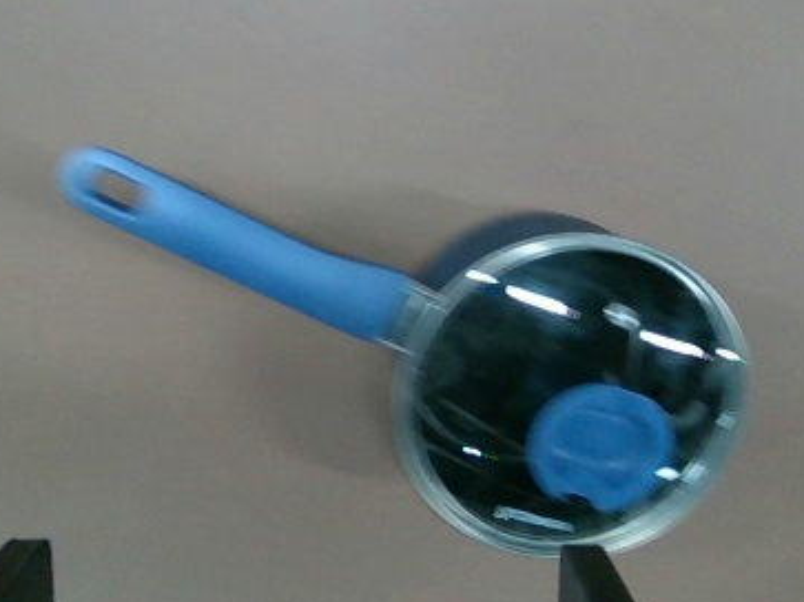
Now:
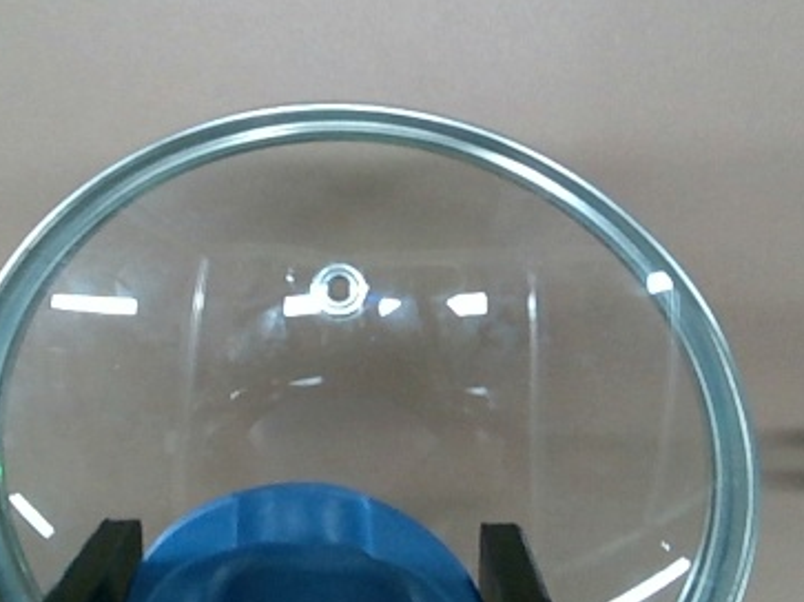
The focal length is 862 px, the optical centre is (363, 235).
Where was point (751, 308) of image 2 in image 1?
[119, 57]
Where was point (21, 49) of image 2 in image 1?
out of view
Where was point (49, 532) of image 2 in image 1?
out of view
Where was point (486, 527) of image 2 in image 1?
on the gripper
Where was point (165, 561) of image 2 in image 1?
moved
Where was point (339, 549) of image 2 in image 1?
moved
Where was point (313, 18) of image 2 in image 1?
out of view
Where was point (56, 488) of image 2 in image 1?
out of view
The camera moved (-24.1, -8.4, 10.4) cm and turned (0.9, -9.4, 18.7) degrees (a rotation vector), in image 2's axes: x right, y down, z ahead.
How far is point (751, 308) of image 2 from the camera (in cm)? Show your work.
Match in image 1: (119, 57)
Lens distortion: small
With the camera's turn undone = (119, 57) rotated by (-0.9, 9.4, -18.7) degrees = (225, 139)
Parallax in x = 225 - 751 = -526 px
Pixels from centre = 225 - 363 = -138 px
Depth = (focal length × move right - pixels from centre × move ahead) / parallax = (862 × (-24.1) - (-138) × 10.4) / (-526) = (-20774.2 - (-1435.2)) / (-526) = -19339 / (-526) = 36.8 cm
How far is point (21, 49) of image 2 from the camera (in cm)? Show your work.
Match in image 1: out of view, so can't triangulate
Depth by eye ≈ 34.9 cm
